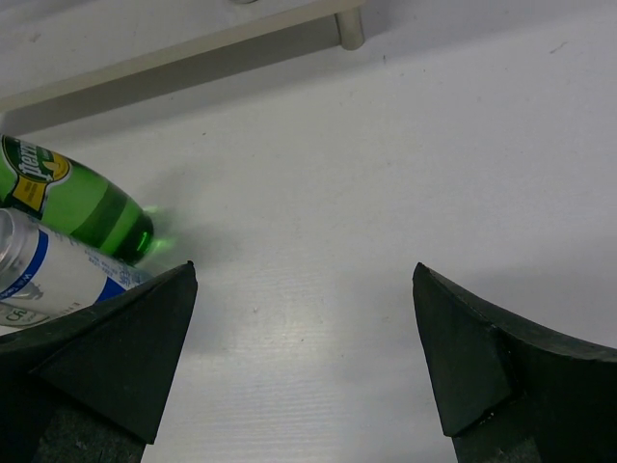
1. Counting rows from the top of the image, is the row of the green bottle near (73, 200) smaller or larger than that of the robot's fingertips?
Smaller.
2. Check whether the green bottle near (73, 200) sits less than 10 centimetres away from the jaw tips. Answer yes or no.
No.
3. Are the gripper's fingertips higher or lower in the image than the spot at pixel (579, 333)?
Higher.
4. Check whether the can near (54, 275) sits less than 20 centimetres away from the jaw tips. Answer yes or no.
Yes.
